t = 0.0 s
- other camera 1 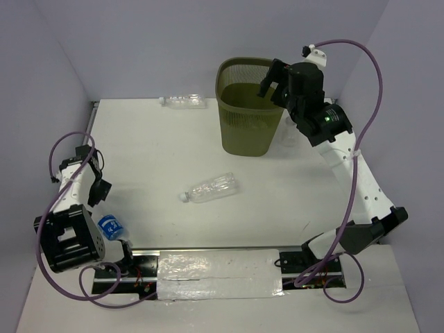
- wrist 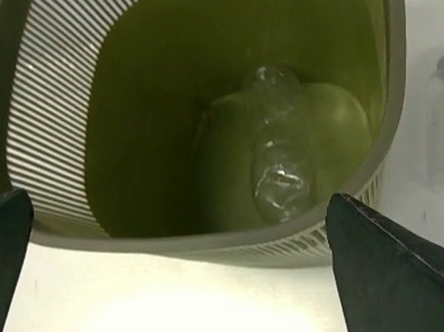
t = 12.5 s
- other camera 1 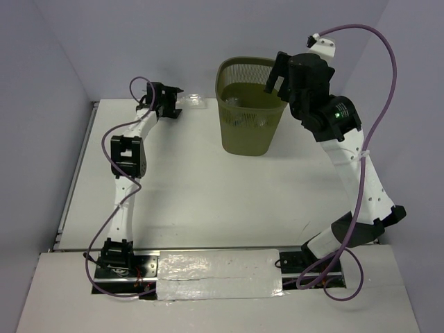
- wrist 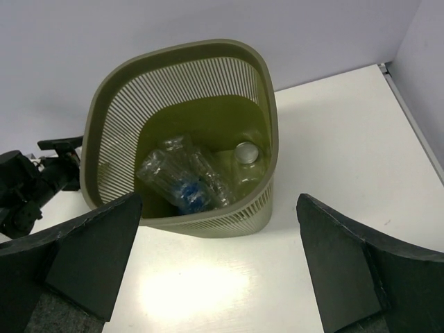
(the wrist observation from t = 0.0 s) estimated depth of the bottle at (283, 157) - 51 centimetres
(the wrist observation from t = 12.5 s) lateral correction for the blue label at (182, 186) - Left by 8 centimetres
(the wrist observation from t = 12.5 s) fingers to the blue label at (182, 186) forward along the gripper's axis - 21 centimetres
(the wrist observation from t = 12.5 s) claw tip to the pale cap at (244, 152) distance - 44 centimetres
